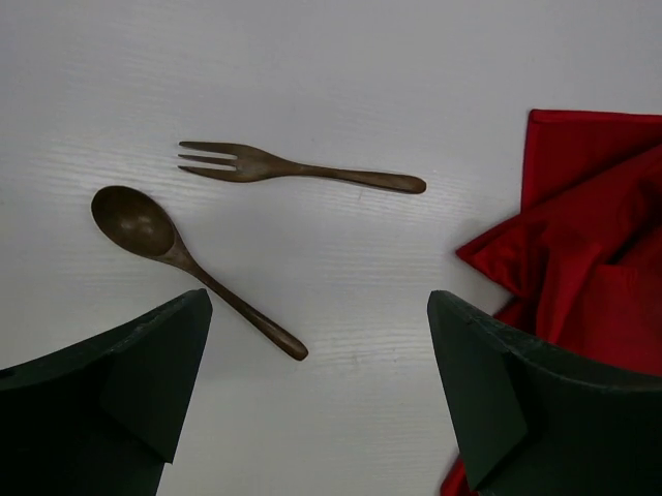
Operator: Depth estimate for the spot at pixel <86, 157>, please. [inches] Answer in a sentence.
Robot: Relative to the camera, the spot at pixel <86, 157> sits at a depth of 9.2in.
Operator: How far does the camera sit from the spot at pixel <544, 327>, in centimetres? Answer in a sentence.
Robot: From the viewpoint of this photo, the spot at pixel <544, 327> is 27.6cm away.
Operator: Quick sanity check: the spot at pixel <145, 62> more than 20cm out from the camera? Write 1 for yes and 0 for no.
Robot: 1
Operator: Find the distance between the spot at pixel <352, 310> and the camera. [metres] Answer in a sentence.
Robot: The z-distance from the camera to the spot at pixel <352, 310> is 0.288m.
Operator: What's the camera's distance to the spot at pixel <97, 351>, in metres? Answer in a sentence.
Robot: The estimated depth of the spot at pixel <97, 351> from the camera is 0.089m.
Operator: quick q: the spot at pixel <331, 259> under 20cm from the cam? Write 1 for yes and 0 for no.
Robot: 0
